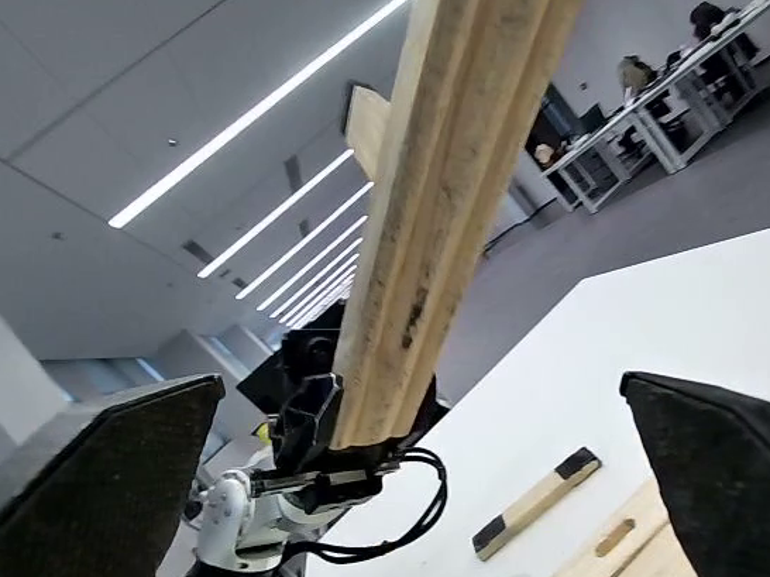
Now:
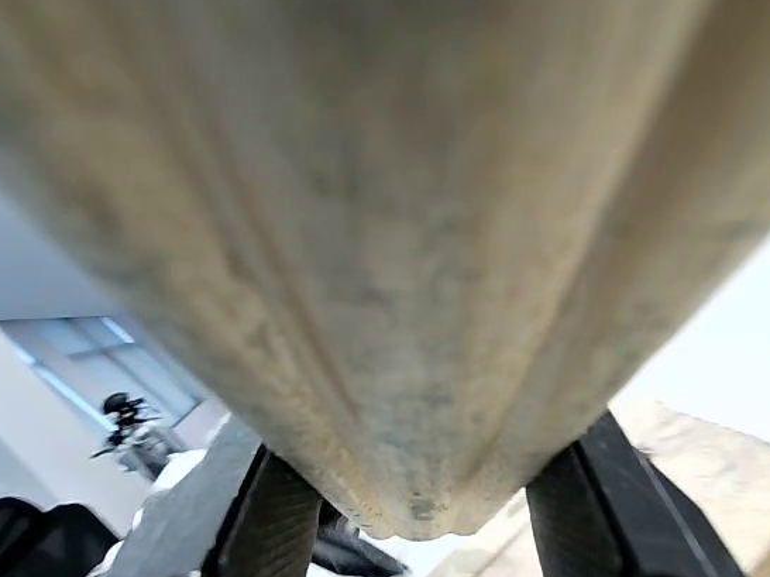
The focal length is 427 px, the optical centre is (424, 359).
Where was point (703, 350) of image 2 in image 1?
out of view
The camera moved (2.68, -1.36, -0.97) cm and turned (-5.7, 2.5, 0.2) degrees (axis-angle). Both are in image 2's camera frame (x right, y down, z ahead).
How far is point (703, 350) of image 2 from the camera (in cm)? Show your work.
Same point in image 1: out of view, so can't triangulate
Depth ≈ 32.4 cm
